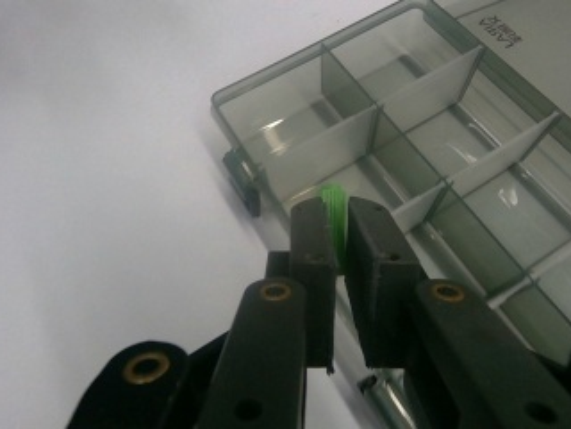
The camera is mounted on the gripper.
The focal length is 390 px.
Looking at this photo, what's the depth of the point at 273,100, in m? The point at 273,100 sits about 0.211 m away.
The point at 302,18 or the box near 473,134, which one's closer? The box near 473,134 is the nearer one.
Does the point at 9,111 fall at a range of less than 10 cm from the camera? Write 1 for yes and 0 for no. 0
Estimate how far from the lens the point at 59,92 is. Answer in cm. It's 25.5 cm away.
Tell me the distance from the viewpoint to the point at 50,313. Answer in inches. 7.7 in or so.
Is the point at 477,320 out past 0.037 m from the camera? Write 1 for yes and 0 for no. 1
